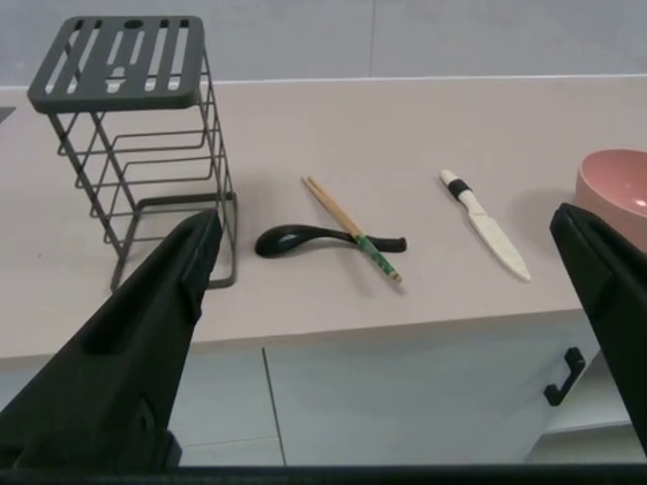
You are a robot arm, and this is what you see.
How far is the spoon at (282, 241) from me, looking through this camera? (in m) 0.475 m
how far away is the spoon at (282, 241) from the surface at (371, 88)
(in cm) 48.8 cm
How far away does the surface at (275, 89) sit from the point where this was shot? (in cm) 83.8 cm
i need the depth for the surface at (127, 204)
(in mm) 556 mm
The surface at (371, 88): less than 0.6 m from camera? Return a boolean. false
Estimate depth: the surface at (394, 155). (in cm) 64.7 cm
